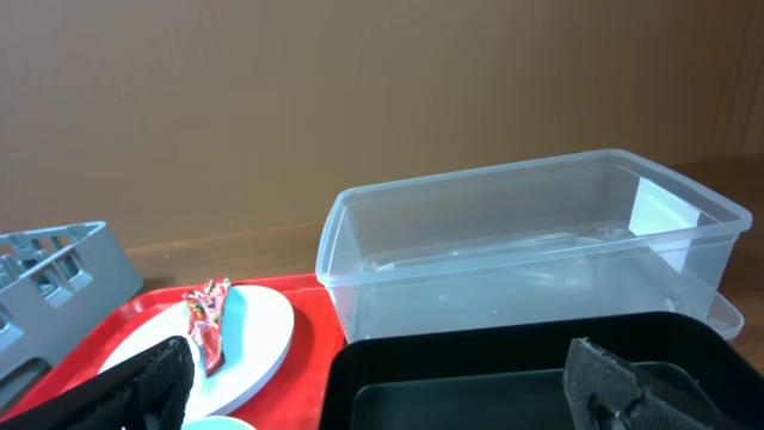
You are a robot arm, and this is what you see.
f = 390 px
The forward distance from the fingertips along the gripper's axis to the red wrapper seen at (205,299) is 276 millimeters.
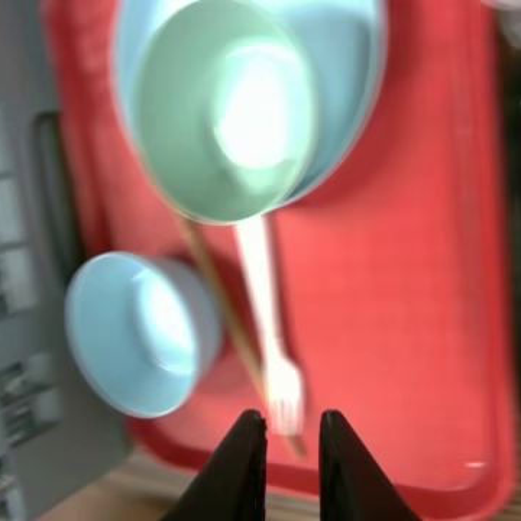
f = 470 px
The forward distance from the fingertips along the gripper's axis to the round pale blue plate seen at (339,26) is 212 millimeters.
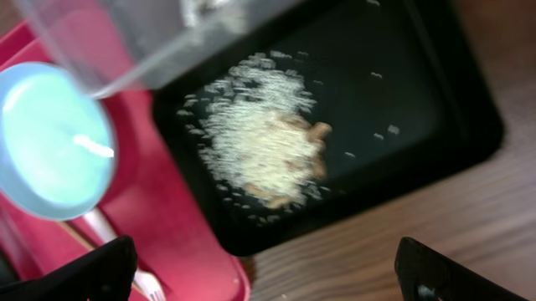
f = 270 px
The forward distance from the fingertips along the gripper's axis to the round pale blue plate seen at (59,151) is 224 millimeters.
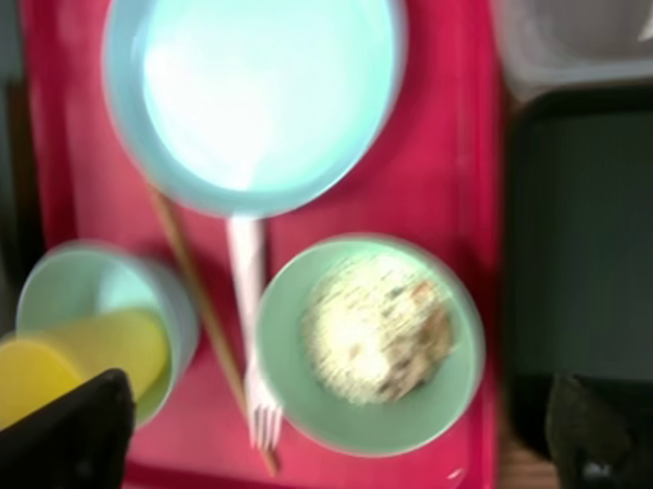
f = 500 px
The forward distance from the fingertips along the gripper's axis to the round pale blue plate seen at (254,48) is 243 millimeters.
